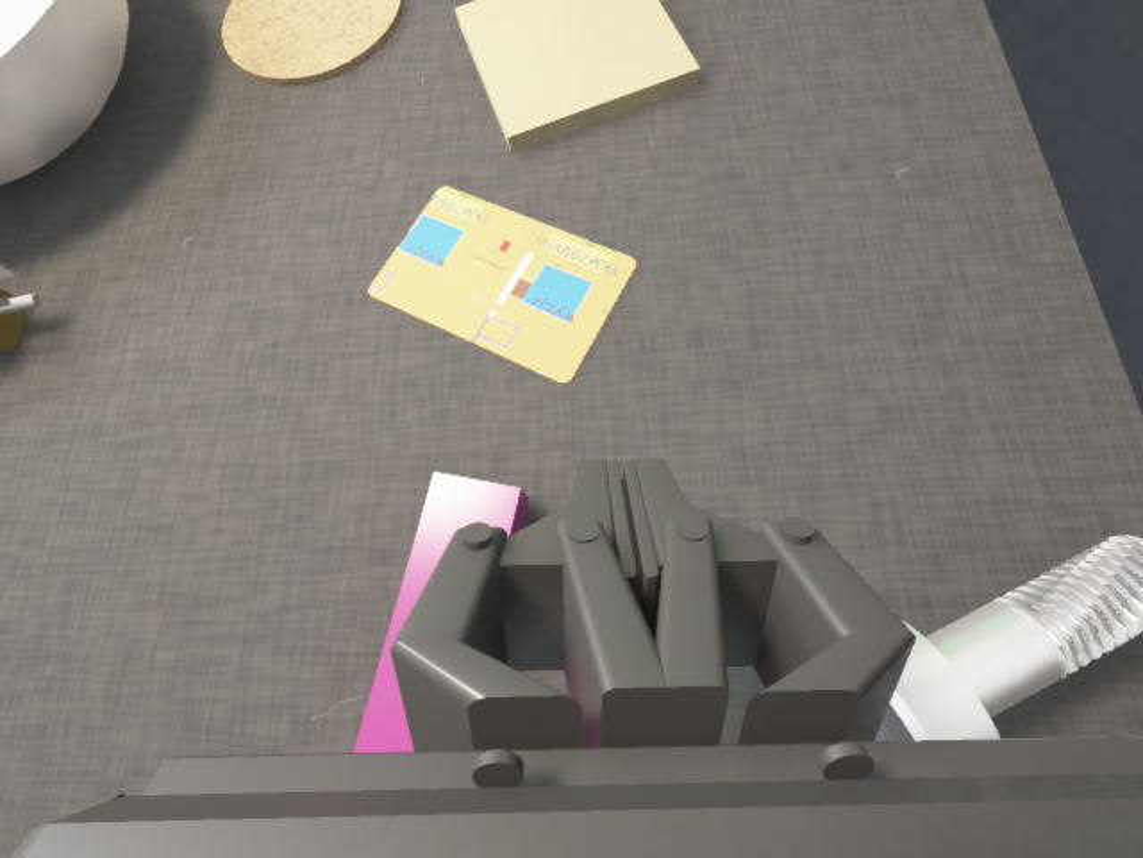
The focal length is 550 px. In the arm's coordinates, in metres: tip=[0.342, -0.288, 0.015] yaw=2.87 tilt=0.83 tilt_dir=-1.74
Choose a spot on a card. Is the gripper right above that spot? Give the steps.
Card: pixel (504, 283)
Spot straight below the gripper: (624, 547)
Error right in the picture ≈ -0.039 m
Error up in the picture ≈ 0.095 m
Picture right, in the arm's axes = (cos(yaw), sin(yaw)) = (cos(2.87), sin(2.87)) = (-0.963, 0.268)
Picture up, in the arm's axes = (-sin(yaw), cos(yaw)) = (-0.268, -0.963)
Move = error right × picture right + error up × picture up = -0.039 × (-0.963, 0.268) + 0.095 × (-0.268, -0.963) = (0.012, -0.102) m
Goal = tip + move = (0.342, -0.288) + (0.012, -0.102) = (0.354, -0.390) m
Length of the move = √(0.012² + (-0.102)²) = 0.103 m
Lined up (within 0.02 m)? 0.103 ≥ 0.02, so no
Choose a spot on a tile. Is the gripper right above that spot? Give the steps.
Tile: pixel (572, 61)
Spot straight below the gripper: (624, 547)
Error right in the picture ≈ -0.012 m
Error up in the picture ≈ 0.192 m
Picture right, in the arm's axes = (cos(yaw), sin(yaw)) = (cos(2.87), sin(2.87)) = (-0.963, 0.268)
Picture up, in the arm's axes = (-sin(yaw), cos(yaw)) = (-0.268, -0.963)
Move = error right × picture right + error up × picture up = -0.012 × (-0.963, 0.268) + 0.192 × (-0.268, -0.963) = (-0.040, -0.188) m
Goal = tip + move = (0.342, -0.288) + (-0.040, -0.188) = (0.302, -0.476) m
Length of the move = √((-0.040)² + (-0.188)²) = 0.192 m
Lined up (within 0.02 m)? 0.192 ≥ 0.02, so no
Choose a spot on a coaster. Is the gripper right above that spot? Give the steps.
Coaster: pixel (306, 36)
Spot straight below the gripper: (624, 547)
Error right in the picture ≈ -0.133 m
Error up in the picture ≈ 0.231 m
Picture right, in the arm's axes = (cos(yaw), sin(yaw)) = (cos(2.87), sin(2.87)) = (-0.963, 0.268)
Picture up, in the arm's axes = (-sin(yaw), cos(yaw)) = (-0.268, -0.963)
Move = error right × picture right + error up × picture up = -0.133 × (-0.963, 0.268) + 0.231 × (-0.268, -0.963) = (0.066, -0.258) m
Goal = tip + move = (0.342, -0.288) + (0.066, -0.258) = (0.408, -0.546) m
Length of the move = √(0.066² + (-0.258)²) = 0.266 m
Lined up (within 0.02 m)? 0.266 ≥ 0.02, so no
